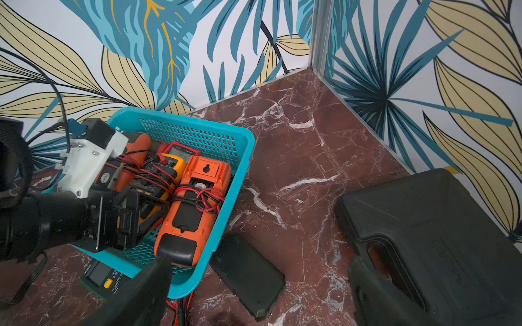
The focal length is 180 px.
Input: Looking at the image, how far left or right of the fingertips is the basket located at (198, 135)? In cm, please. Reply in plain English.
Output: I need to move sideways to line up with the basket located at (198, 135), and the move is 13.1 centimetres to the left.
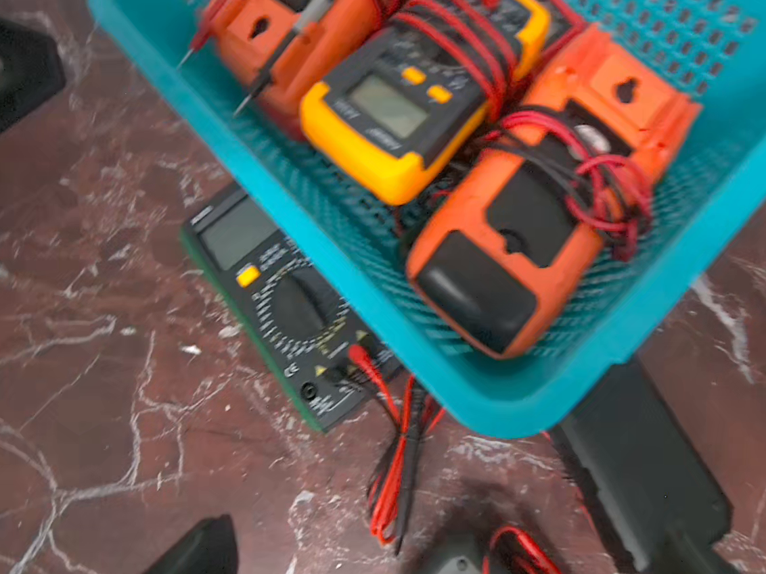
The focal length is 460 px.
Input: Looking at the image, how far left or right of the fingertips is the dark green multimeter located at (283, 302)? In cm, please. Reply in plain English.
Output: I need to move sideways to line up with the dark green multimeter located at (283, 302), and the move is 9.9 centimetres to the left.
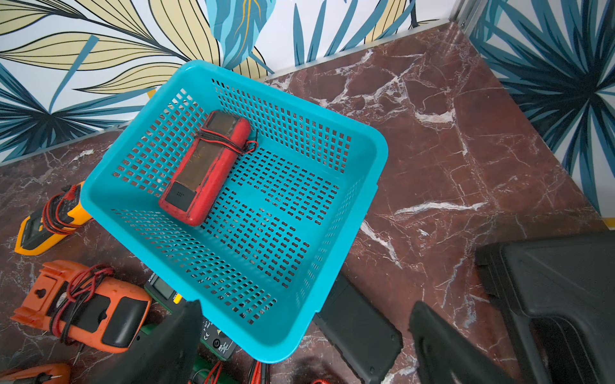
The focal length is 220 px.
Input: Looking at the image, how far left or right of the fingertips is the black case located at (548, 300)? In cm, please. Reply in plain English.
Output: I need to move sideways to line up with the black case located at (548, 300), and the move is 24.9 centimetres to the right.
